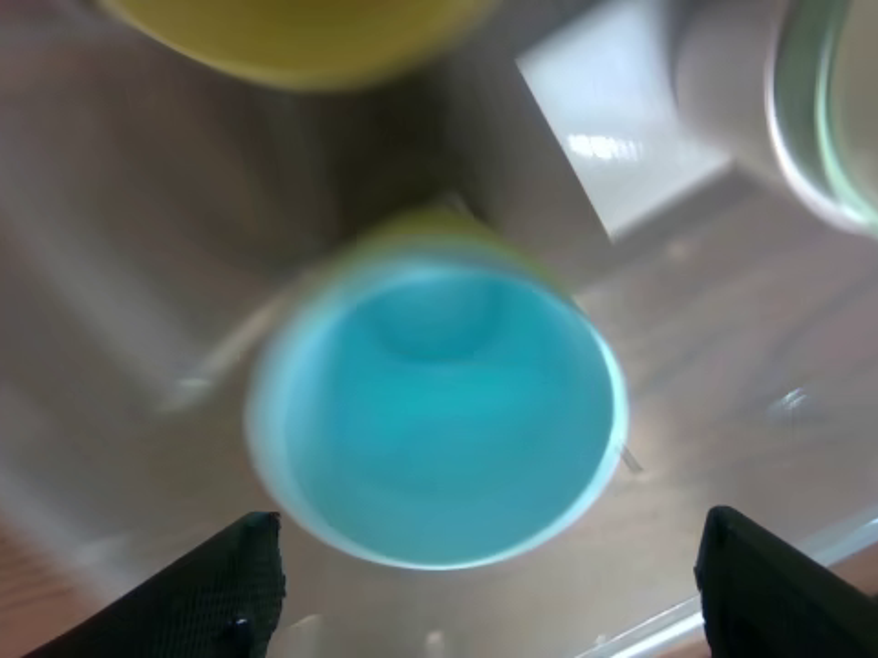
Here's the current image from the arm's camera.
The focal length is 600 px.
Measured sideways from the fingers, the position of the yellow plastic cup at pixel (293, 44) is 4.5 cm left.
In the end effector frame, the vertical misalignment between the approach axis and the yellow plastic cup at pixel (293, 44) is 7.2 cm up.
